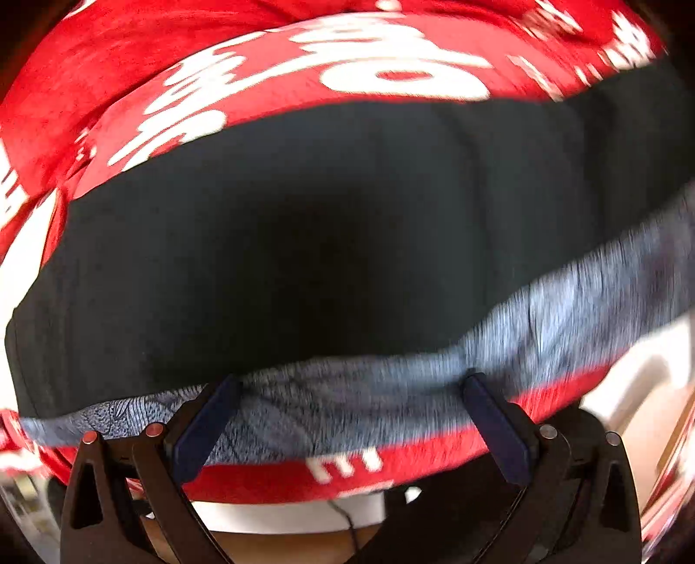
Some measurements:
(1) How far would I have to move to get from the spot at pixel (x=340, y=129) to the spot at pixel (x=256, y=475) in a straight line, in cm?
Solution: Approximately 20.5 centimeters
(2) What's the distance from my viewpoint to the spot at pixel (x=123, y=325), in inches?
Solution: Approximately 4.6 inches
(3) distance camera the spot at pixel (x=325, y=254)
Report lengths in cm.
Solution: Approximately 11.3 centimeters
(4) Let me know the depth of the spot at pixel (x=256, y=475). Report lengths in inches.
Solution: Approximately 5.1 inches
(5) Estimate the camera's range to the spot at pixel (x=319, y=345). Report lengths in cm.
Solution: Approximately 11.3 centimeters
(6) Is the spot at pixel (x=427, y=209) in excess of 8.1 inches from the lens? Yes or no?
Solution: No
